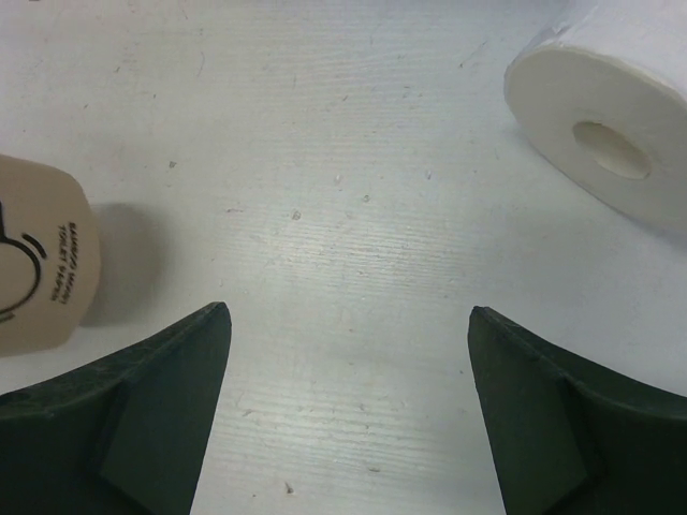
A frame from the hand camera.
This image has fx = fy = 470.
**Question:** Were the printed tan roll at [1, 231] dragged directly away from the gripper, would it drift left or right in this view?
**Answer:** left

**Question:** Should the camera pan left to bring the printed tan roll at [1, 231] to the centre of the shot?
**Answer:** yes

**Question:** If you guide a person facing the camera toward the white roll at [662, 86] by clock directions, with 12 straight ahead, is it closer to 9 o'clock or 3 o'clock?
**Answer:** 9 o'clock

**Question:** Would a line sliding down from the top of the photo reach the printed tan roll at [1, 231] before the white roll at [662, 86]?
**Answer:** no

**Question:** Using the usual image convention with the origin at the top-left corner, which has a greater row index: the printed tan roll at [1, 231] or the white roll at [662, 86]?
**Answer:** the printed tan roll

